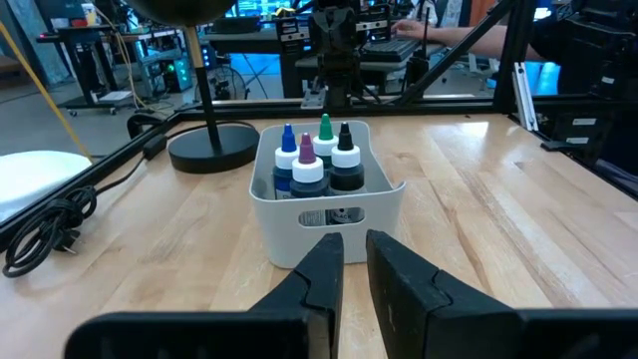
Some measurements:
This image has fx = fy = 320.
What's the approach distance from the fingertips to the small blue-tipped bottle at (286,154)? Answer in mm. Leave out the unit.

196

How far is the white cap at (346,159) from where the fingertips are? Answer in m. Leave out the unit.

0.196

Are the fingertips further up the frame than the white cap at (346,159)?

no

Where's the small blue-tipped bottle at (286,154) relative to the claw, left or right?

left

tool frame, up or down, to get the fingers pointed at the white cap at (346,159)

down

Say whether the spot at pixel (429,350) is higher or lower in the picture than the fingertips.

lower

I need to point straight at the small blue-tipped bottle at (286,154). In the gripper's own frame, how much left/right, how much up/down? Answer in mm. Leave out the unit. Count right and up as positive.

[-43, -22]

